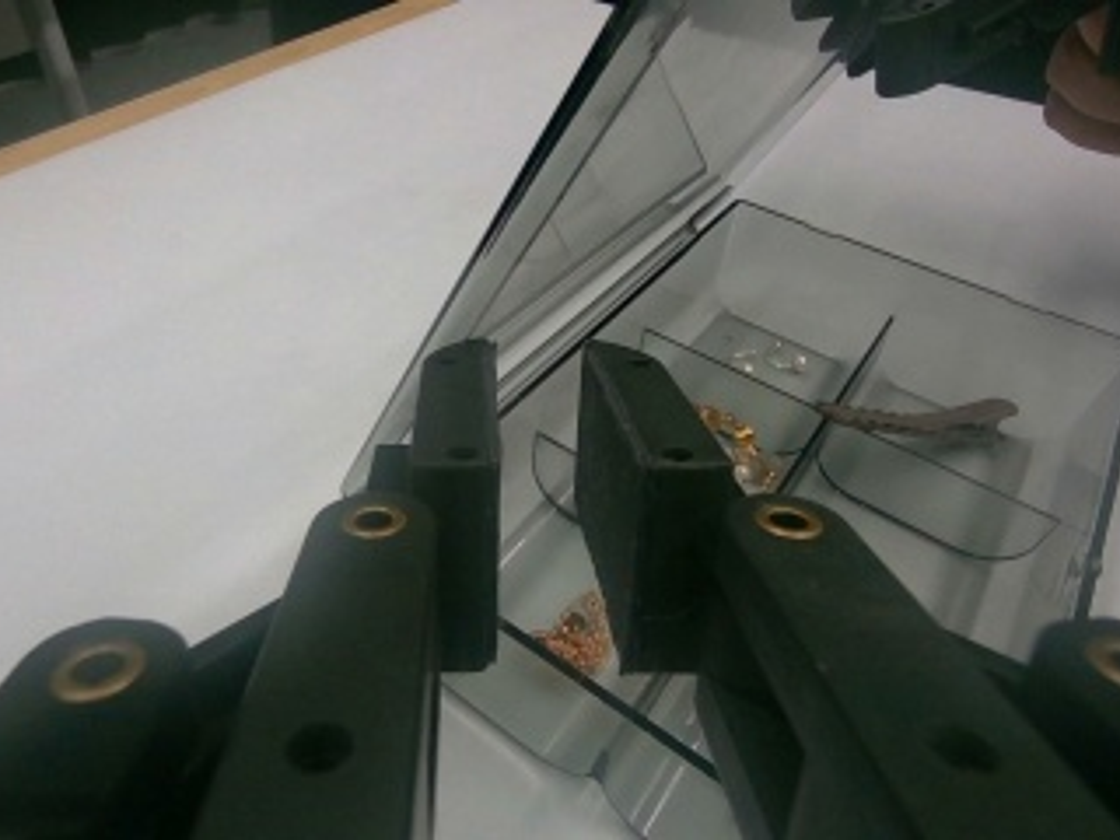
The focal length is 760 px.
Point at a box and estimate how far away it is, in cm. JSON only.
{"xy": [789, 320], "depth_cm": 26.8}
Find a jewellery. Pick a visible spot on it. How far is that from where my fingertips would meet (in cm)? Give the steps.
Where the fingertips would meet: at (551, 433), depth ~ 11.2 cm
Jewellery: at (579, 638), depth ~ 17.9 cm
Forward = object depth - fingertip depth = 17.9 - 11.2 = 6.7 cm
Right of the fingertips ~ 1.3 cm
Down from the fingertips ~ 5.0 cm
Distance = sqrt(forward**2 + right**2 + down**2) = sqrt(6.7**2 + 1.3**2 + 5.0**2) = 8.5 cm
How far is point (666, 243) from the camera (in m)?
0.231
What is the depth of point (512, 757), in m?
0.167
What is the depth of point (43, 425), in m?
0.234
